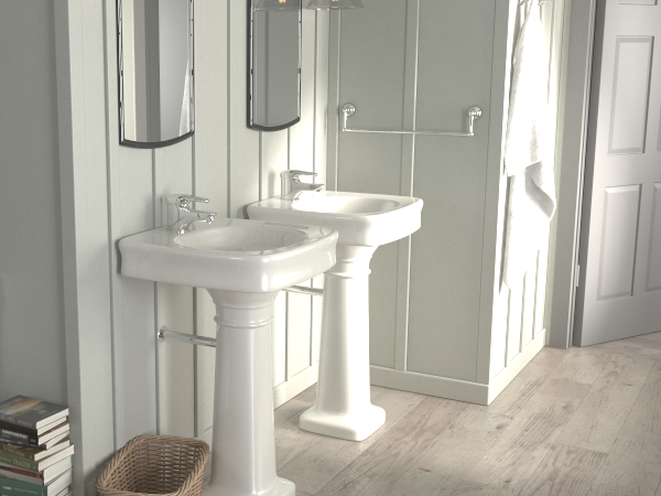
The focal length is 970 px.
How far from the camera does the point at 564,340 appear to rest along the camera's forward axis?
16.7ft

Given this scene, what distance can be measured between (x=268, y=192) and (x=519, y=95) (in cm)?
108

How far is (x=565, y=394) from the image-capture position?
441 centimetres

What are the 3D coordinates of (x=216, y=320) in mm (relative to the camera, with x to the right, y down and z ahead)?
(-357, 227, 3041)

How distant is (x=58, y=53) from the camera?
2678mm

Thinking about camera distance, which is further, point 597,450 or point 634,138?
point 634,138

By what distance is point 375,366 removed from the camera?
4.41 meters

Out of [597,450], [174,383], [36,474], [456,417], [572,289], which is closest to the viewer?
[36,474]

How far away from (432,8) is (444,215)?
848 millimetres

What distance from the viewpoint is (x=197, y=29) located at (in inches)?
128

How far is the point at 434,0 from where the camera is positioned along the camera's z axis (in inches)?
159

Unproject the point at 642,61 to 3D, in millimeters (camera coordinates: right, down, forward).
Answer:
(1513, -913, 5018)

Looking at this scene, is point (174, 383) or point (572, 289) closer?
point (174, 383)

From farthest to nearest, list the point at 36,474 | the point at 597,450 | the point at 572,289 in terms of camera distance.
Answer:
1. the point at 572,289
2. the point at 597,450
3. the point at 36,474

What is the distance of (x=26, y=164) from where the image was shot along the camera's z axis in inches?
111

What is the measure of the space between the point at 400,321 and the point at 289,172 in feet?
3.01

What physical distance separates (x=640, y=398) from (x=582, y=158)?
121cm

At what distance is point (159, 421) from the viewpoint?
10.7 feet

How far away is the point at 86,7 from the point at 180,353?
125 centimetres

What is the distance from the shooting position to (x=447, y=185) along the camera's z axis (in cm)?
414

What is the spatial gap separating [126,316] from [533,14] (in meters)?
2.09

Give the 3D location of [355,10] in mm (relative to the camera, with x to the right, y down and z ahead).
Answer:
(102, -1005, 4181)
